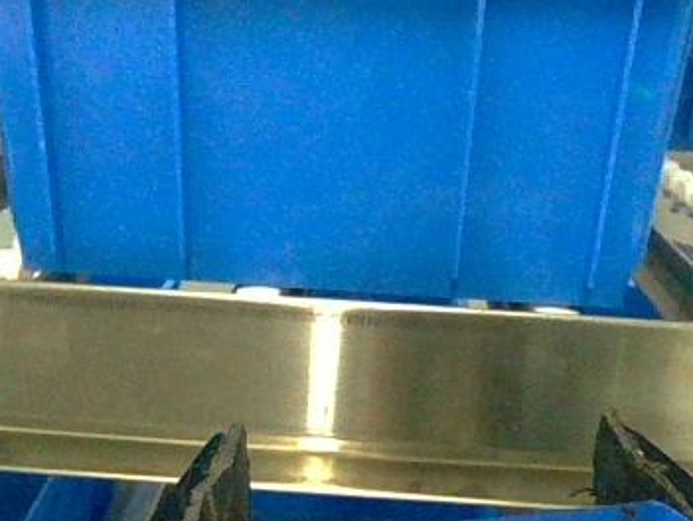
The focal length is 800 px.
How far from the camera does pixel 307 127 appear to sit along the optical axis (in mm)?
370

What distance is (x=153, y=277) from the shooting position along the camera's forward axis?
15.76 inches

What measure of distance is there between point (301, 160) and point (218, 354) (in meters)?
0.101

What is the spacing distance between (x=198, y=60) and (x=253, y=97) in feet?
0.097

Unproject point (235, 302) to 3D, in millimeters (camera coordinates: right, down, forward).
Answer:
(-45, 18, 326)

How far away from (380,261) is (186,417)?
11.8 cm

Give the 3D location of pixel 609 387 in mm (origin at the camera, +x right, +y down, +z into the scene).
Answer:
(110, 54, 334)

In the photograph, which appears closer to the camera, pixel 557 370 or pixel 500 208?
pixel 557 370

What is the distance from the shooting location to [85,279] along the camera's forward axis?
40.8 cm

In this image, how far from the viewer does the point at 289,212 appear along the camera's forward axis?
15.16 inches

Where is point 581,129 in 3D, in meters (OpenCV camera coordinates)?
(0.106, -0.059, 0.362)

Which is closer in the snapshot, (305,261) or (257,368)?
(257,368)

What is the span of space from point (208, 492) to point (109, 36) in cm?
32.1

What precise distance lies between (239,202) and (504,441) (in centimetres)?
16.5

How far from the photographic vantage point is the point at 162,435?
1.153 feet

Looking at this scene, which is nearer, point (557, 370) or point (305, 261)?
point (557, 370)

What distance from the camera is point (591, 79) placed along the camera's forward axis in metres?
0.353

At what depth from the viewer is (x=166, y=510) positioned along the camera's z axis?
90mm

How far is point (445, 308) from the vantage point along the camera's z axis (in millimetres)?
326

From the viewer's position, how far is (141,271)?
40.0 centimetres

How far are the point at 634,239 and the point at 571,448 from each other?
0.350ft
